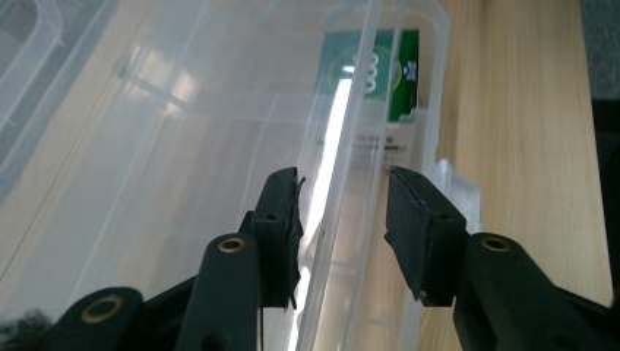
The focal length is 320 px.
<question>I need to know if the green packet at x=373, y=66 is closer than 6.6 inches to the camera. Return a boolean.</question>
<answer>False</answer>
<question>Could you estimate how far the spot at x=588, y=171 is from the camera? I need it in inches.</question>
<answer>9.6 inches.</answer>
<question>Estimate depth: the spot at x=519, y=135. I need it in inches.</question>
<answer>10.5 inches.</answer>
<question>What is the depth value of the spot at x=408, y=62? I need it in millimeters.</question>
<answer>232 millimeters.</answer>
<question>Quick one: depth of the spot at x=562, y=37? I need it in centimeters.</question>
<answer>29.0 centimeters.</answer>
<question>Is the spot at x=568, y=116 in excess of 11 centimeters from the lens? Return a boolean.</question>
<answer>True</answer>
